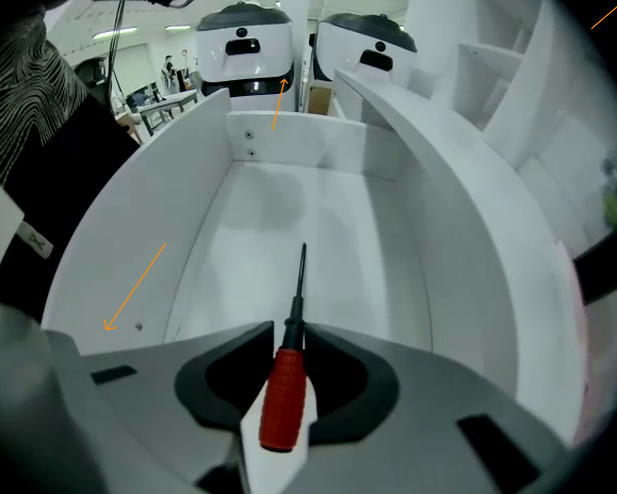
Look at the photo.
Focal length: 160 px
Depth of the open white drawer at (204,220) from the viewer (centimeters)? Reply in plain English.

I'd estimate 18.3 cm.

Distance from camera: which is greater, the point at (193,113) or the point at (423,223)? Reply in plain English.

That's the point at (423,223).

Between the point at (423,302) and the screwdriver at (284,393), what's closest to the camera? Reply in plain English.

The screwdriver at (284,393) is closer.

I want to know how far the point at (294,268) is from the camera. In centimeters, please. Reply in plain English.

It's roughly 17.2 cm from the lens.

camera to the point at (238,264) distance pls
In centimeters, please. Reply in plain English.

That's 16.4 cm.

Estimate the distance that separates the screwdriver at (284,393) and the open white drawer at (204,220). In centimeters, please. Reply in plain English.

Close to 20.4 cm.

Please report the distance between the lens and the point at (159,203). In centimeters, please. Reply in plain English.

10.7 cm or so.

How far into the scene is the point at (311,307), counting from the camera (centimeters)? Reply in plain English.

It's roughly 15.7 cm from the lens.

